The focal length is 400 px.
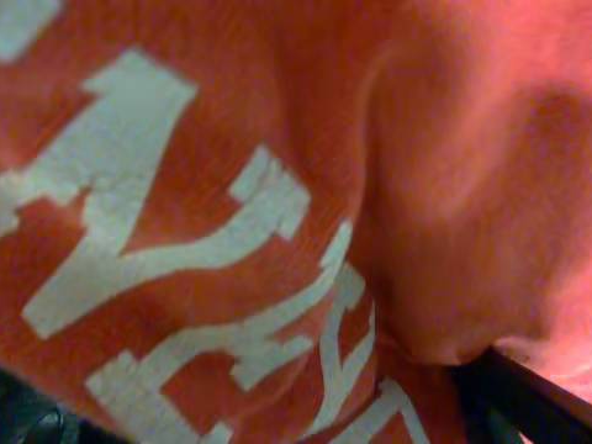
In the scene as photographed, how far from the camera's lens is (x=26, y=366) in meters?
0.057

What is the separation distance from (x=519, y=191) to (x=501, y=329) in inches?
1.10

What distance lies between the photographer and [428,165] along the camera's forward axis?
0.071m

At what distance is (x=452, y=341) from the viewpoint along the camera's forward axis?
8.2 cm

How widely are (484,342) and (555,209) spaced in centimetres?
2.9

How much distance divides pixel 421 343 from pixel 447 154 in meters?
0.038

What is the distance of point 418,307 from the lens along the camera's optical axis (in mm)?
81

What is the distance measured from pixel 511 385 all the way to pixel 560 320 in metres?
0.019

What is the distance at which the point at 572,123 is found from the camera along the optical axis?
7.6 cm

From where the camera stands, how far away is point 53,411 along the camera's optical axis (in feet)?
0.254

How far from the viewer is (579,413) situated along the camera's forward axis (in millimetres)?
63

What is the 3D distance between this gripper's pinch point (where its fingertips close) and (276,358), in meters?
0.029

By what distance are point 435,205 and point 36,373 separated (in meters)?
0.071

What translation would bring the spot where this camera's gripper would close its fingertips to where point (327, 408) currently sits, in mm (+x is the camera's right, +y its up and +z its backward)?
(12, 0, 22)

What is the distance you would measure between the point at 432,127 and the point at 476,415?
6.3cm

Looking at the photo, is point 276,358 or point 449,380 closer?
point 276,358

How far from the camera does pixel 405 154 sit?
71 millimetres

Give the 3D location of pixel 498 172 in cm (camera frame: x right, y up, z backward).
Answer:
(3.8, 0.9, -7.7)

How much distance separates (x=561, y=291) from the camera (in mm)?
82

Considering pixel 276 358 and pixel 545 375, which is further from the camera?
pixel 545 375

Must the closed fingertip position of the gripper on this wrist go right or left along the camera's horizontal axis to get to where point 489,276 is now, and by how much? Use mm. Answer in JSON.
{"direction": "right", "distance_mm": 43}

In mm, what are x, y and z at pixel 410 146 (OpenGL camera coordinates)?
(20, 13, -70)

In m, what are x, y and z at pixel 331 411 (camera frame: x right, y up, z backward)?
(0.006, -0.035, -0.073)
